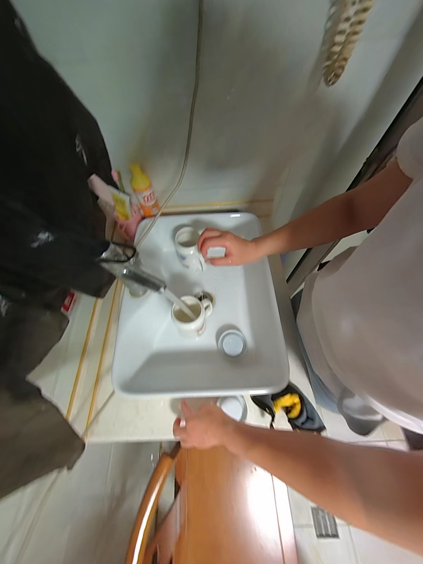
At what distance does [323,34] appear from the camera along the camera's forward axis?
0.368 metres

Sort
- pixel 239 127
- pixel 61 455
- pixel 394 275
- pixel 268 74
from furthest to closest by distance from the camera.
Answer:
pixel 239 127
pixel 268 74
pixel 61 455
pixel 394 275

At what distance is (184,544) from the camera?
0.599 m

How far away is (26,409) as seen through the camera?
27.4 centimetres

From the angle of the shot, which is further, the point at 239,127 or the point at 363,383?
the point at 239,127

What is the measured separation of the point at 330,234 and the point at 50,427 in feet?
1.931

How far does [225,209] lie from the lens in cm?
72.2

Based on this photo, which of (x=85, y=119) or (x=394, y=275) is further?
(x=85, y=119)

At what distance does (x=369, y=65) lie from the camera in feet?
1.279

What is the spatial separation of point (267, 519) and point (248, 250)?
872 mm

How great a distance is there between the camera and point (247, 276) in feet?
2.009

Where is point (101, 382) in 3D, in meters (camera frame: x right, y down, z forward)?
(-0.286, 0.261, 0.496)

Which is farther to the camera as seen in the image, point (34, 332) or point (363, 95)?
point (363, 95)

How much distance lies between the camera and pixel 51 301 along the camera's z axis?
35.7 centimetres

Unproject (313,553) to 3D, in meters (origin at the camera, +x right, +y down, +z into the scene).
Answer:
(0.489, 1.303, 0.919)

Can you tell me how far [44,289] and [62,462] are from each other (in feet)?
0.853

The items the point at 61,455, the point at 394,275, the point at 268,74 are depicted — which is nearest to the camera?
the point at 394,275

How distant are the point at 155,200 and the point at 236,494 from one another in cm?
103.0

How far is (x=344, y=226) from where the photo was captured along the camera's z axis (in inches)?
14.83

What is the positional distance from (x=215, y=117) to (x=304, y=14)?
0.226 metres

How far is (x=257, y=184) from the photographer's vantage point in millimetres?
658

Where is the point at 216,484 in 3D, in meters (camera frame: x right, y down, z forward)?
(0.017, 0.715, 0.676)

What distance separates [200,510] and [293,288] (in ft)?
3.688
